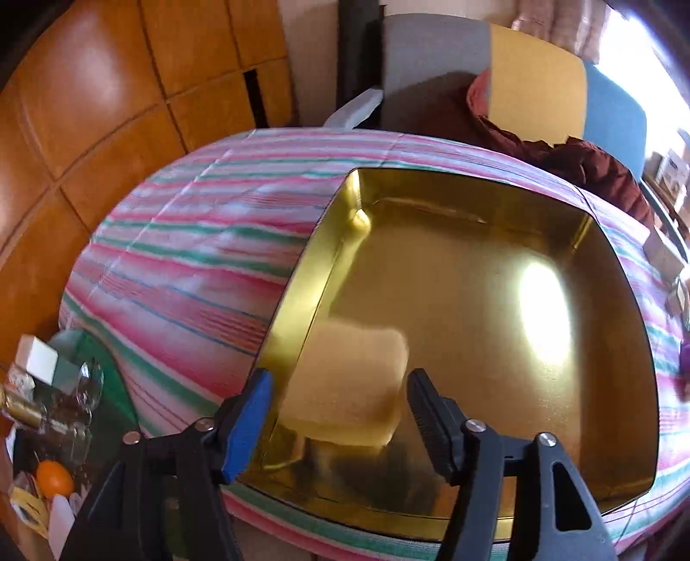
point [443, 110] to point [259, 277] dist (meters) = 0.75
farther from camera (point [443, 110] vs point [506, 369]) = point [443, 110]
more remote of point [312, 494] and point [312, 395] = point [312, 395]
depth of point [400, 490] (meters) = 0.13
